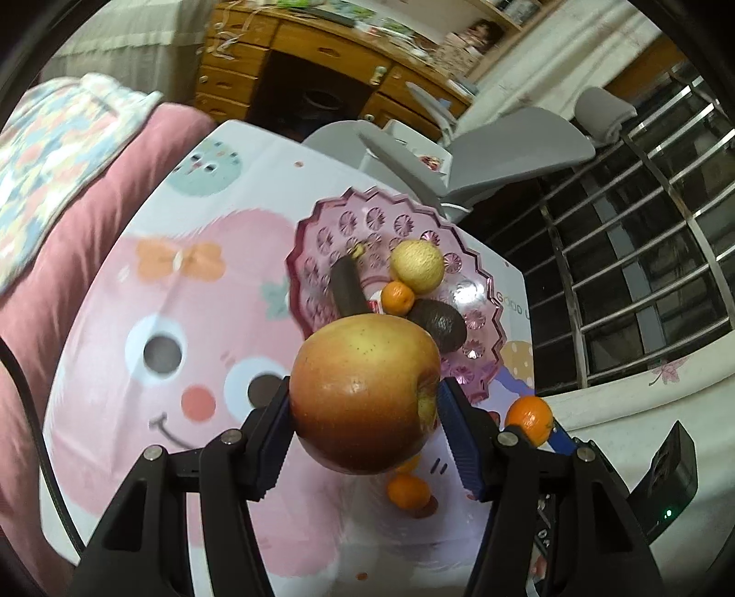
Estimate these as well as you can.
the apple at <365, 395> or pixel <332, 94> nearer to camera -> The apple at <365, 395>.
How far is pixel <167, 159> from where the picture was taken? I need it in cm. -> 43cm.
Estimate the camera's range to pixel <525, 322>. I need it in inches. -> 20in.
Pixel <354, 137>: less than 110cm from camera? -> Yes.
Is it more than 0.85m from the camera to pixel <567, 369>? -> No.
